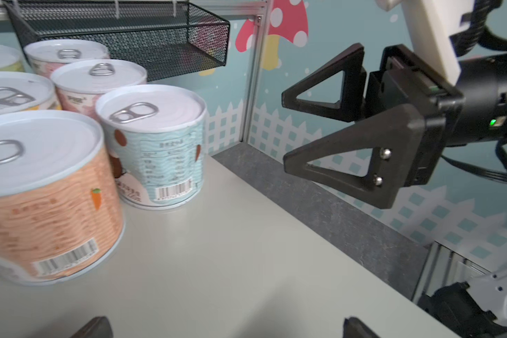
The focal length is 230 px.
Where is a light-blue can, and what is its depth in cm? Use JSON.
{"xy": [151, 116], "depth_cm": 15.6}
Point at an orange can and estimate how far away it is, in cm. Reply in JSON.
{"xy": [15, 173], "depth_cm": 10.3}
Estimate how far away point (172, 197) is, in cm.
17.5
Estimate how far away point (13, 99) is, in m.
0.154
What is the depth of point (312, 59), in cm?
71.7
